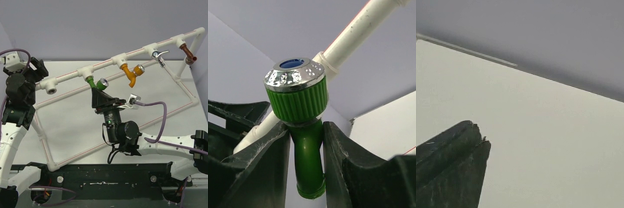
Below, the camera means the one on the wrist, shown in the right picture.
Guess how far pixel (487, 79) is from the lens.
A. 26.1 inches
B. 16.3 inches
A

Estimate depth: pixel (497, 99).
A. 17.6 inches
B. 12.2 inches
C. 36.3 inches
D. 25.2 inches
D

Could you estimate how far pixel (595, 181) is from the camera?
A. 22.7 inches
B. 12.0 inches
A

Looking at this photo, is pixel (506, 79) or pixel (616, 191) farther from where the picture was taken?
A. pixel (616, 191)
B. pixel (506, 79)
B

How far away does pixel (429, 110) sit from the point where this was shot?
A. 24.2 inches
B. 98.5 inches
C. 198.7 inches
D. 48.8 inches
A

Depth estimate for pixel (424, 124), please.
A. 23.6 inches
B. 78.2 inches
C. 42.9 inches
A

